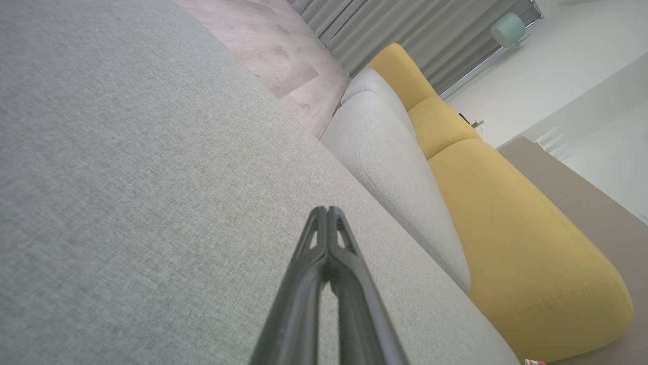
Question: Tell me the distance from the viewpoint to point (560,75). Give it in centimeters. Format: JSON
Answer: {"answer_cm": 181.9}

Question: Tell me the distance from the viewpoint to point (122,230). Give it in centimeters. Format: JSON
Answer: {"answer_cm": 12.5}

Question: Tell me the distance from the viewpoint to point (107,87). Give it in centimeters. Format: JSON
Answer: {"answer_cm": 16.9}

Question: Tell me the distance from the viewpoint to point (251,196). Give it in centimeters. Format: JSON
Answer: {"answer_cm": 20.3}

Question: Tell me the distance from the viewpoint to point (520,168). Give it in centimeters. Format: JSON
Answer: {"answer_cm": 148.2}

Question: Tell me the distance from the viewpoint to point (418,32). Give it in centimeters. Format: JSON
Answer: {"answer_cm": 310.7}

